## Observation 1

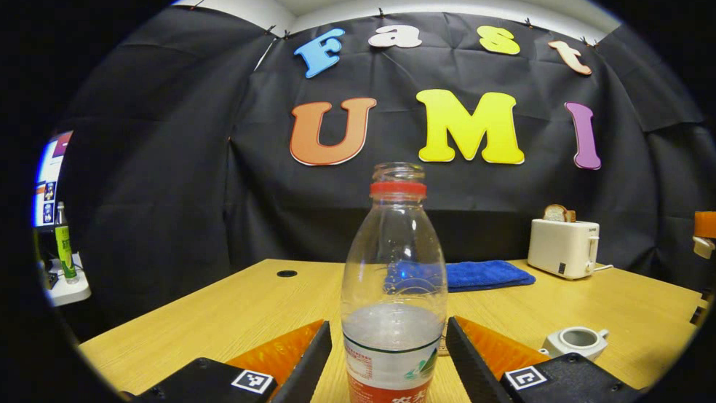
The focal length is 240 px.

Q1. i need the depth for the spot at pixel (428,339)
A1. The spot at pixel (428,339) sits about 0.091 m away.

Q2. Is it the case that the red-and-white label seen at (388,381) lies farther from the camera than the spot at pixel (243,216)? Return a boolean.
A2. False

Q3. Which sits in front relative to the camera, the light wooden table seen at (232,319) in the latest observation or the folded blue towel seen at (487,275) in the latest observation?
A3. The light wooden table is nearer the lens.

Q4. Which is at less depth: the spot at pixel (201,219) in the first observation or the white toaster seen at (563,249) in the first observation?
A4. The white toaster seen at (563,249) in the first observation is closest.

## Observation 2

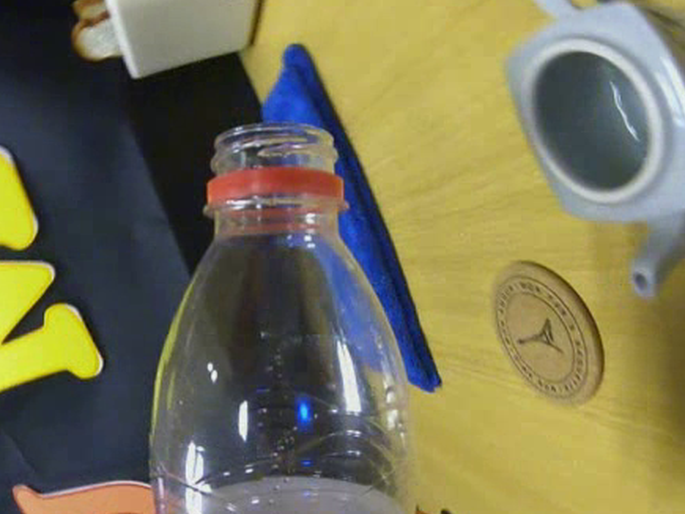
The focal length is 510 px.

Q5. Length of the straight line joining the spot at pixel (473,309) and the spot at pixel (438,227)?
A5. I'd say 0.070 m.

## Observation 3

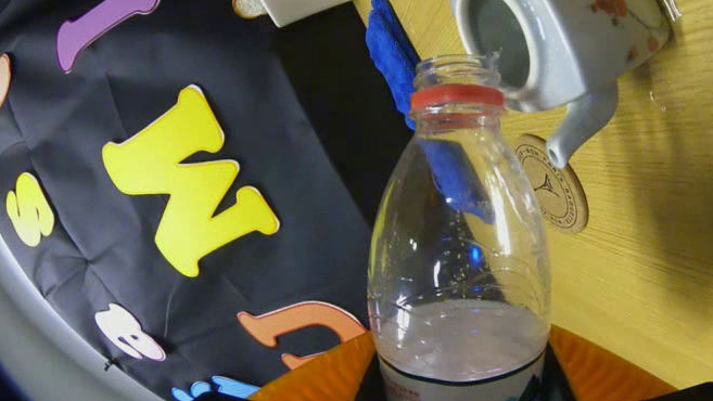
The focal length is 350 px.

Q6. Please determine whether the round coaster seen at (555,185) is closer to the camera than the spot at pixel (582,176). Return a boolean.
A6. False

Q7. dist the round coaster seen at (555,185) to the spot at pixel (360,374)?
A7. My estimate is 0.220 m.

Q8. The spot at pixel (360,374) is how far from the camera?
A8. Its depth is about 0.101 m.

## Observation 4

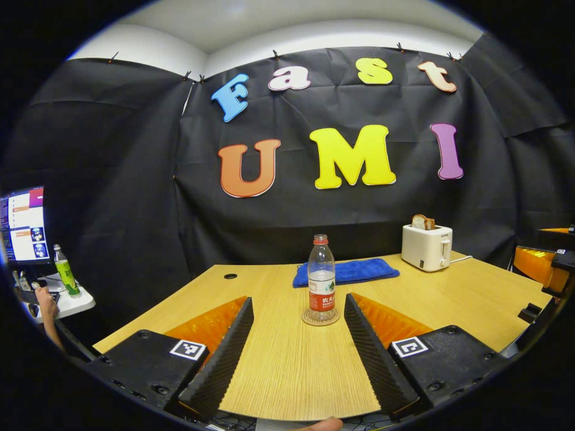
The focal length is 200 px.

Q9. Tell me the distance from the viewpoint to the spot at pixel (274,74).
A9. About 0.819 m.

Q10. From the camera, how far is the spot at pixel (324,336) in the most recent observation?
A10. It's about 0.310 m away.

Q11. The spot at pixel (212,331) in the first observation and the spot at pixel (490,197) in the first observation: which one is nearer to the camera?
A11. The spot at pixel (212,331) in the first observation sits closer.

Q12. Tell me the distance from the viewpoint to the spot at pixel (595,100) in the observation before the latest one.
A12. That's 0.098 m.

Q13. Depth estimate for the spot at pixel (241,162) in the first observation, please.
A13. 0.757 m from the camera.

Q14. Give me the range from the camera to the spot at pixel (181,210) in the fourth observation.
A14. Looks like 0.870 m.

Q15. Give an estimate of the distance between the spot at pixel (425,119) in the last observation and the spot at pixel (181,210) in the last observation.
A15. They're about 1.235 m apart.

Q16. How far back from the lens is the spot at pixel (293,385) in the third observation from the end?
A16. 0.088 m or so.

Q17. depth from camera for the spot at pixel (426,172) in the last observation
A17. The camera is 0.658 m from the spot at pixel (426,172) in the last observation.

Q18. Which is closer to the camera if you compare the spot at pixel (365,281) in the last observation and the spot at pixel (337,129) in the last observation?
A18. The spot at pixel (365,281) in the last observation sits closer.

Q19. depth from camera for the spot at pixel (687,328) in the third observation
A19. It's about 0.144 m away.

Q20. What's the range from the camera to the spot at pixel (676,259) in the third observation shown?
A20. It's roughly 0.137 m from the lens.

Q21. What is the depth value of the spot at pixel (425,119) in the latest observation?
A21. The depth is 0.634 m.

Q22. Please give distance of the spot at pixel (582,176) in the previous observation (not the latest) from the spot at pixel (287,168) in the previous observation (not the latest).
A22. Estimated: 0.531 m.

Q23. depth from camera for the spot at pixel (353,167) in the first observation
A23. It's 0.707 m away.

